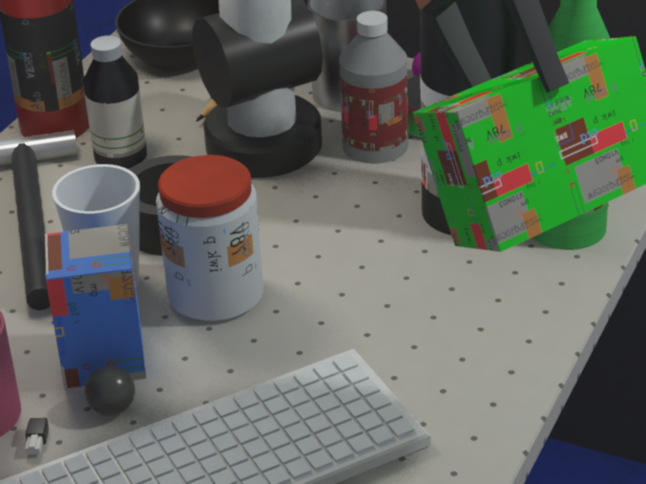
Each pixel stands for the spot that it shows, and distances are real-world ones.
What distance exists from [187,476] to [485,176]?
36.0 cm

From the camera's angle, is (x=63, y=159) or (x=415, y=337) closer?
(x=415, y=337)

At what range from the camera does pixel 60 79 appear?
1.75 m

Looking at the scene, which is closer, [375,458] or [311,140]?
[375,458]

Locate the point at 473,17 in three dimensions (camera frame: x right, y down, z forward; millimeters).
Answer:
(132, -197, 1484)

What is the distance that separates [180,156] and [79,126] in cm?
17.4

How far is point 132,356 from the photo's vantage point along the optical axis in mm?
1453

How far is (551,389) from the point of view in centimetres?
143.7

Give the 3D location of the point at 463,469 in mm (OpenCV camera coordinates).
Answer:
(114, 183, 1362)

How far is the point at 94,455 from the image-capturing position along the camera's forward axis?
4.489 ft

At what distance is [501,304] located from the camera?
153.4cm

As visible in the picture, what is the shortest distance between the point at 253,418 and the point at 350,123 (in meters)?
0.42

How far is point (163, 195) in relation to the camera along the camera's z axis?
1.47 metres

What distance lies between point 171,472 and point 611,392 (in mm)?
1048

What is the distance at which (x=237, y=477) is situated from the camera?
52.87 inches

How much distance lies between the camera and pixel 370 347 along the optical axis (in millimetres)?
1492

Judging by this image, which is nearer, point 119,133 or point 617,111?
point 617,111

